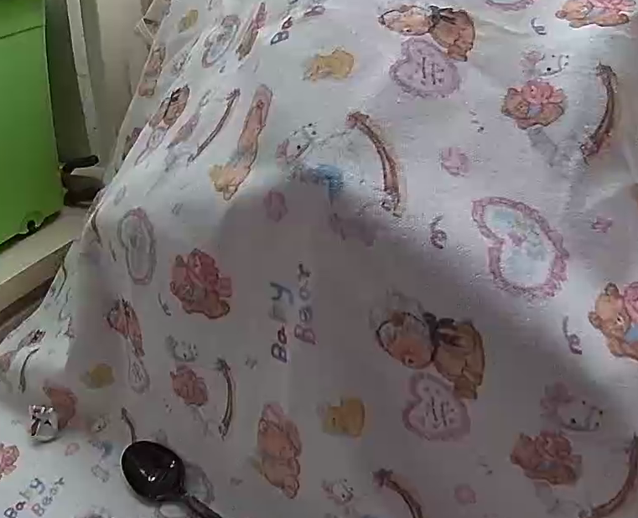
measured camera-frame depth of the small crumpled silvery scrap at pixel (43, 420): 26.7 centimeters.
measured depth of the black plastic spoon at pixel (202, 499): 23.4 centimeters.
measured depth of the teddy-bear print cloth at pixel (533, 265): 14.7 centimeters.
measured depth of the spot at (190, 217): 20.3 centimeters.
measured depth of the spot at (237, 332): 20.6 centimeters.
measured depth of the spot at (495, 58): 18.2 centimeters.
